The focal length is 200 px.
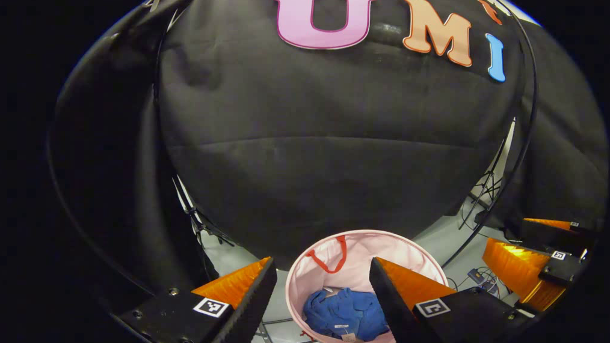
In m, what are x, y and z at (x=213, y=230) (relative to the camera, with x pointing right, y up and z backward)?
(-0.398, -0.283, -0.725)

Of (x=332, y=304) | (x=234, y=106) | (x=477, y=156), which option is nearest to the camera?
(x=332, y=304)

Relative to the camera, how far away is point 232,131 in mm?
483

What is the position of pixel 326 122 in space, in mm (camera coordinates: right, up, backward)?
(55, 147, -493)

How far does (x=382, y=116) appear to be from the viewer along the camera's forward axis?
485 mm

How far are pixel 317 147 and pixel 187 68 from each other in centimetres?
45.6

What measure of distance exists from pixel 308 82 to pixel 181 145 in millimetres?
409

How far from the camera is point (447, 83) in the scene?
418mm

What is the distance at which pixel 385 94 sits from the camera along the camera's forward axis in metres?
0.454

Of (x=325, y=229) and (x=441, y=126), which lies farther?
(x=325, y=229)

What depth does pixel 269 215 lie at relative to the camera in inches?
25.42

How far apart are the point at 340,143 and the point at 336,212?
0.953ft

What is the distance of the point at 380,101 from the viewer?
1.526ft

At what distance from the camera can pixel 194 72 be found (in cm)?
38.6

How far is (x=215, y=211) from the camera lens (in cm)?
62.7

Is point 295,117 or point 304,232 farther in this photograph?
point 304,232

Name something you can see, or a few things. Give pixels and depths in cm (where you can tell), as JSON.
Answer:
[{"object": "crumpled blue fabric garment", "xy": [344, 313], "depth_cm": 33.9}, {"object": "round pale-pink fabric laundry hamper", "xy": [415, 252]}]

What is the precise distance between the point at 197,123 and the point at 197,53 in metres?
0.232
